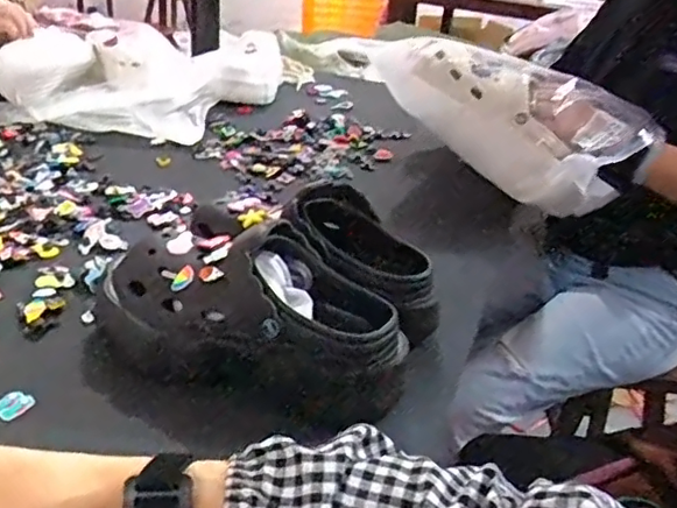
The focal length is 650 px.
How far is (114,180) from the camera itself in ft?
2.870

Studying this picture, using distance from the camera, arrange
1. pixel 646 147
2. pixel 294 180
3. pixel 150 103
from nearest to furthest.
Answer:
pixel 646 147, pixel 294 180, pixel 150 103

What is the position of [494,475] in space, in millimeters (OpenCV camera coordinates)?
(84, 119, 350)

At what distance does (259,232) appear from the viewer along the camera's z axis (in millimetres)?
517

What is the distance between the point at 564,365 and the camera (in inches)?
39.05

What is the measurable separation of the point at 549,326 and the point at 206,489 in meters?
0.767

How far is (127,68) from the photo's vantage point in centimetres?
114.7

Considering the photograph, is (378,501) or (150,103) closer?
(378,501)

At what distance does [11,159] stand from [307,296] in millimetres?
567

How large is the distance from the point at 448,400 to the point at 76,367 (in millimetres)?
591

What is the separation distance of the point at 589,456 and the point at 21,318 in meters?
0.795

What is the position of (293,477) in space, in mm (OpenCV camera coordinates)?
(-24, 120, 352)

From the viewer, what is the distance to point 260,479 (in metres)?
0.352

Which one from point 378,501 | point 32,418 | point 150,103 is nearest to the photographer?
point 378,501

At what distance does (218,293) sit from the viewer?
1.698 ft

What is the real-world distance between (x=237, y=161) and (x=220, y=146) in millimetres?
54

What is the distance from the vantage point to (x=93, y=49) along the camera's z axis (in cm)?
118.4

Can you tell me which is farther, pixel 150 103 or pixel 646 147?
pixel 150 103

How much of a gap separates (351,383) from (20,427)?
0.807 ft

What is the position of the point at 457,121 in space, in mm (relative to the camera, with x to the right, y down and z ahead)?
(158, -175, 865)

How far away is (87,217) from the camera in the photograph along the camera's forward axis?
76.3cm

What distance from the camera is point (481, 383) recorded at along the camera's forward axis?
977 millimetres

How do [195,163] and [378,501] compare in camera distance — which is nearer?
[378,501]
